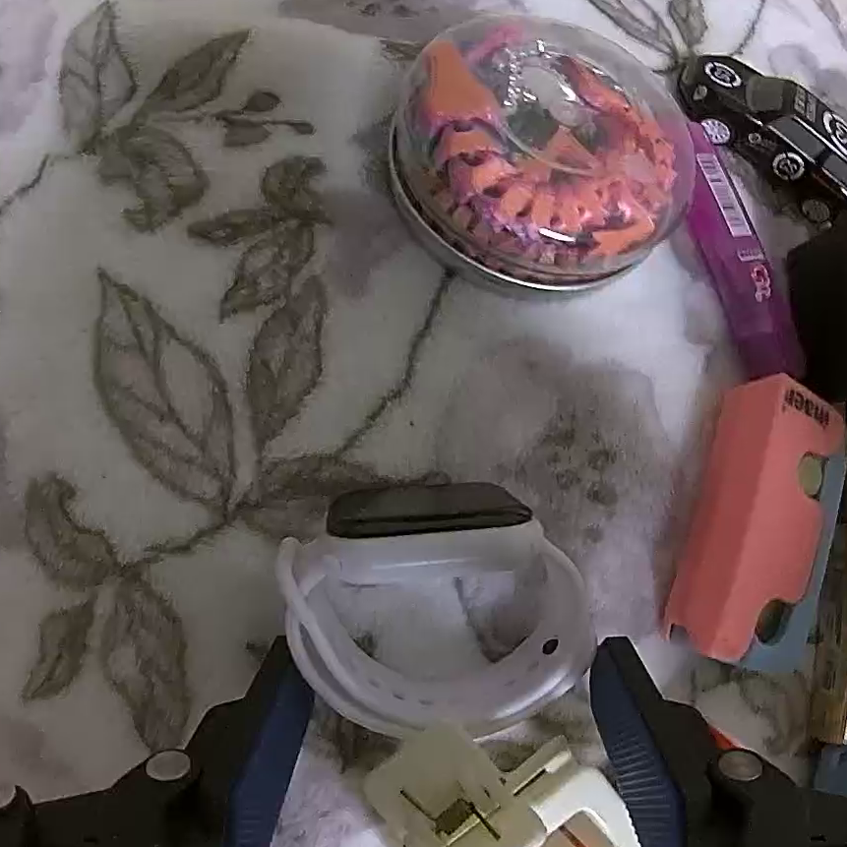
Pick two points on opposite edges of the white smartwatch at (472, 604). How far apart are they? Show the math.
Actual size ≈ 5.7 cm
Edges: (286, 635), (584, 587)
Apparent size = √((584 − 286)² + (635 − 587)²) = 302 px
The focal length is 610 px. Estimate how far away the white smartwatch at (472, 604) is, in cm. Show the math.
Depth = focal length × actual size ÷ apparent size = 610 × 5.7 ÷ 302 = 11.5 cm
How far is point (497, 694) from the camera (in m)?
0.110
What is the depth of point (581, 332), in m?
0.140
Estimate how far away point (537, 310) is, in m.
0.138
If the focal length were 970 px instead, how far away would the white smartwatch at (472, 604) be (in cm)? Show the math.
Depth = focal length × actual size ÷ apparent size = 970 × 5.7 ÷ 302 = 18.3 cm
